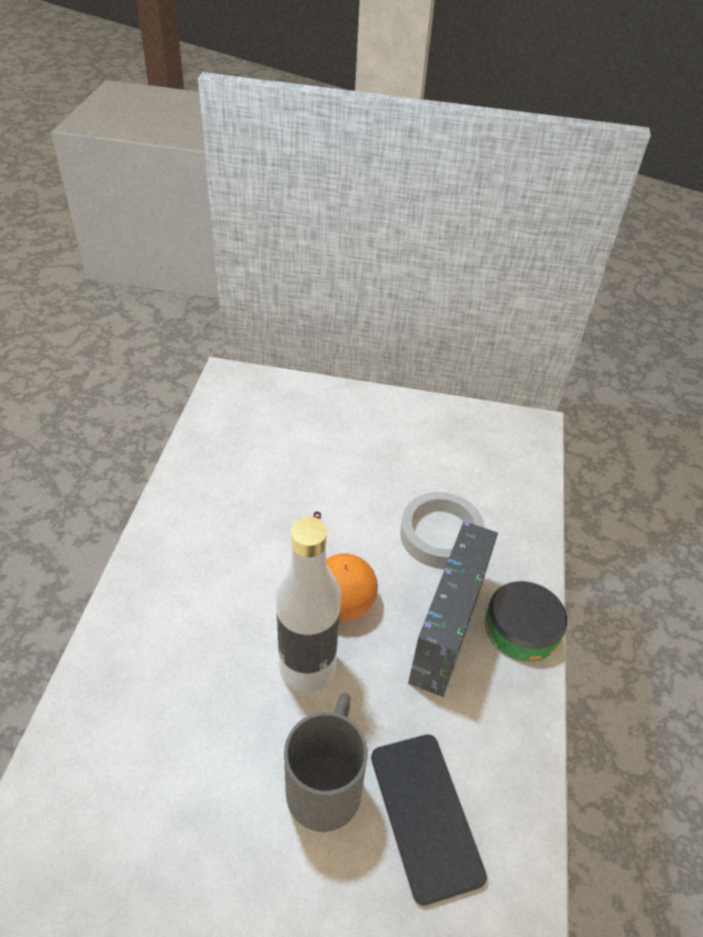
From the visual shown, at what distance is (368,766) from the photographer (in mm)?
734

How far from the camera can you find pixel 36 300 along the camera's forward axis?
2558mm

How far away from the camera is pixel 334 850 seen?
2.235 ft

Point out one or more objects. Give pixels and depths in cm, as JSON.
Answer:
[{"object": "can", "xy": [525, 620], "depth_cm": 81.2}, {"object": "box", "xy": [451, 608], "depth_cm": 74.7}]

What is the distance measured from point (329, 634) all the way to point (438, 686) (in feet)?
0.463

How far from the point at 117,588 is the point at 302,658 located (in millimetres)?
254

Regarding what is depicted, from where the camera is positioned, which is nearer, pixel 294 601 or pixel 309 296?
pixel 294 601

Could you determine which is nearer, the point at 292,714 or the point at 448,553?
the point at 292,714

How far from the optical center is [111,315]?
2524 millimetres

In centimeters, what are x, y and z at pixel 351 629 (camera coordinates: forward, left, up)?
(83.5, -0.1, -17.6)

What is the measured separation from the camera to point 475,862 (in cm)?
67.2

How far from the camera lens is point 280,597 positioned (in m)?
0.686

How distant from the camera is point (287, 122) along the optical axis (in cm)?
95.2

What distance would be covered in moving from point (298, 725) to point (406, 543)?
297 mm

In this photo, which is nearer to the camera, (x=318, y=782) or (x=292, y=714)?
(x=318, y=782)

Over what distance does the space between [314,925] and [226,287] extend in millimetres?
849

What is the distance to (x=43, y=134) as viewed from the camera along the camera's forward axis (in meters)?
3.388

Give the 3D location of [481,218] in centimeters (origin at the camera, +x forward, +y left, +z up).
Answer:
(99.7, -17.1, 32.8)
